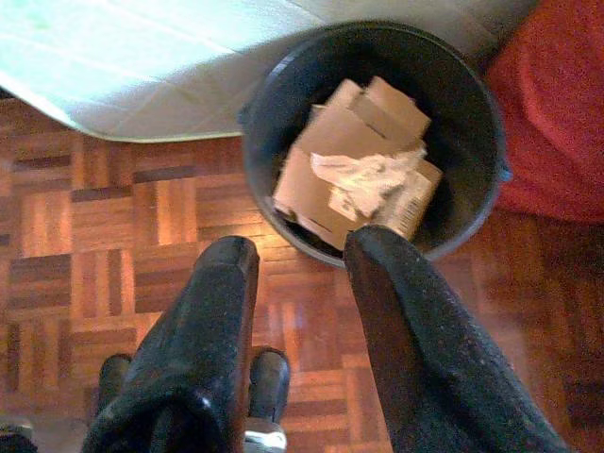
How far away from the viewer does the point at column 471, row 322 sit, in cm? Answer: 6.4 cm.
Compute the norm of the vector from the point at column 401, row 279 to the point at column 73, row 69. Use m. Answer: 0.573 m.
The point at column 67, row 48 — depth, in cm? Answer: 46.2 cm.
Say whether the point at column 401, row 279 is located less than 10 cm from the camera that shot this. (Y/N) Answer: Y.
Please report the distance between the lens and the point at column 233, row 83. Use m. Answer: 0.556 m.
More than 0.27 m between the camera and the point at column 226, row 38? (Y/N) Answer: Y.
